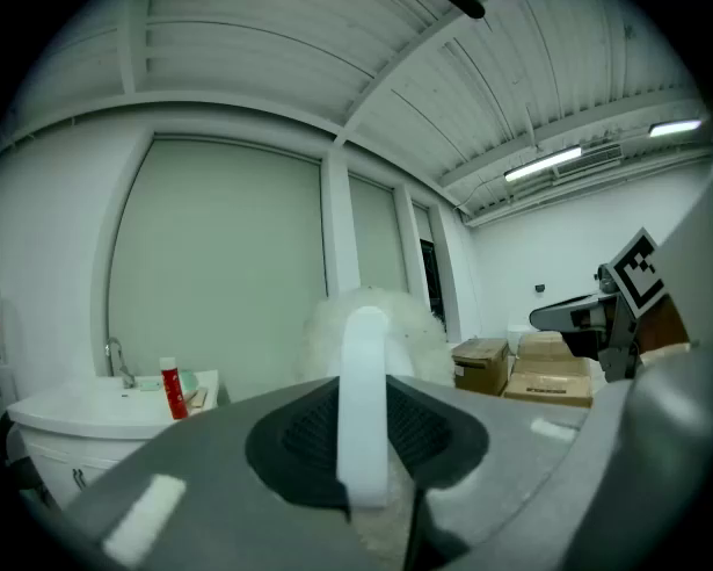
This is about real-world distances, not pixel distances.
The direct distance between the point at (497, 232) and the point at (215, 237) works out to 405 cm.
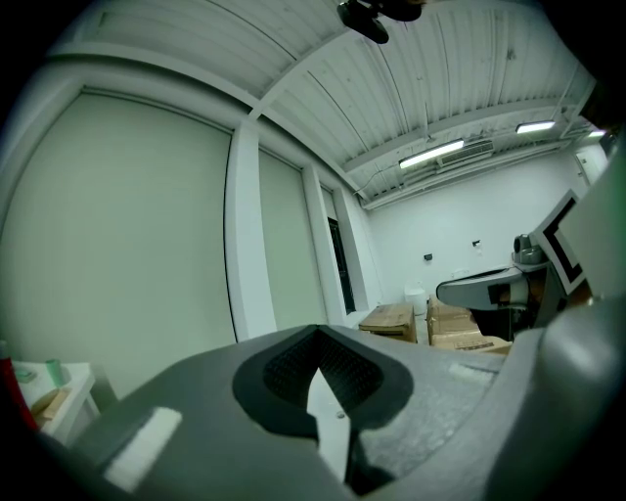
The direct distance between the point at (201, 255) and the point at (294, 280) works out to 77 cm.
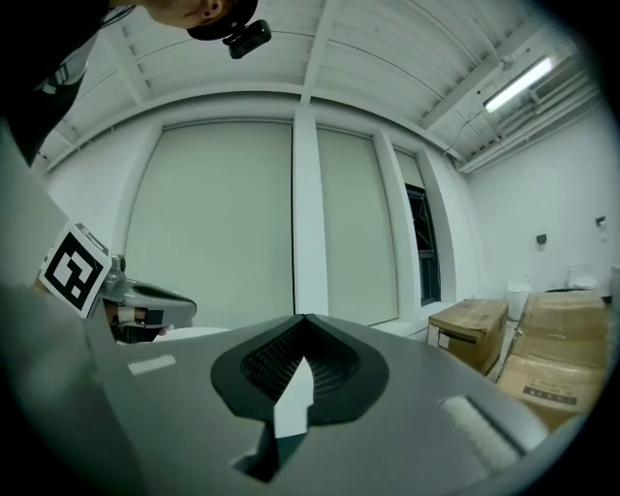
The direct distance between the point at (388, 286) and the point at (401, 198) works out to 84 cm.
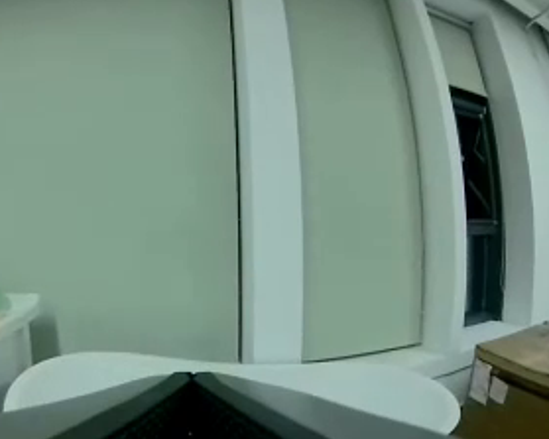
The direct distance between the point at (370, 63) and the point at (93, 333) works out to 187 cm.
